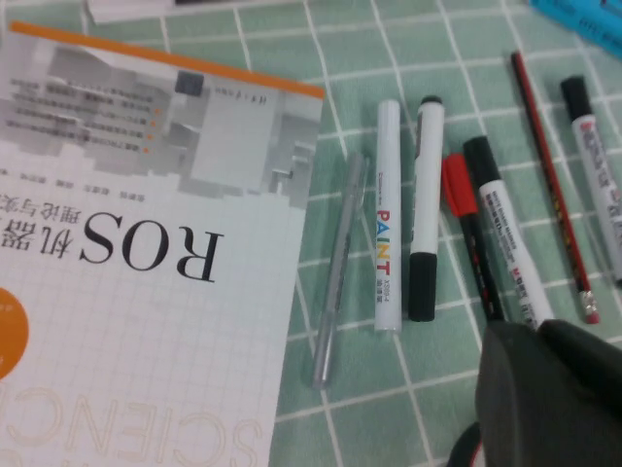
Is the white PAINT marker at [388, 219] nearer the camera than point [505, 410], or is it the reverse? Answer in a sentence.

Point [505, 410] is closer.

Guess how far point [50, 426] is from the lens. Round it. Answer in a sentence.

The camera is 0.27m from point [50, 426].

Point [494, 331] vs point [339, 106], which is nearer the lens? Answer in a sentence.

I'd say point [494, 331].

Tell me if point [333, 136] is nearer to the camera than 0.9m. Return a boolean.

True

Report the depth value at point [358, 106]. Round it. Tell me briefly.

Around 0.38m.

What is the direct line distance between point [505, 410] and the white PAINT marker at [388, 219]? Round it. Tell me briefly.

About 0.24m apart.

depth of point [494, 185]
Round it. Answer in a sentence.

It's 0.36m away.

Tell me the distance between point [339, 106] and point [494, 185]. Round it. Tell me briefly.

Roughly 0.11m.

